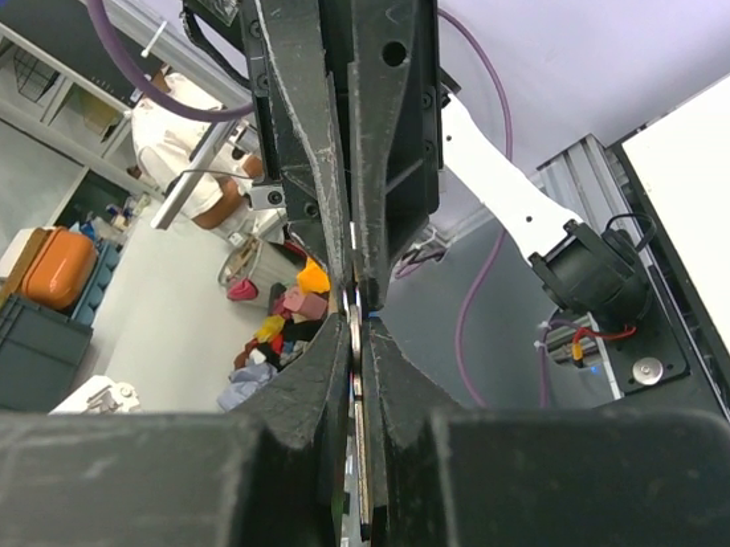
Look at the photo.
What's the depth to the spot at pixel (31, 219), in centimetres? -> 257.2
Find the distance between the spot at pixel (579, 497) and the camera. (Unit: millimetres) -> 32
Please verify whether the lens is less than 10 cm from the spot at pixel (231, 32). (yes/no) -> No.
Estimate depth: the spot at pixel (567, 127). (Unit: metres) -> 0.744
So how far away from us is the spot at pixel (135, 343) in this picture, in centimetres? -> 233.5
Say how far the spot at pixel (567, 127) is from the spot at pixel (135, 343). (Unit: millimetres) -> 2131
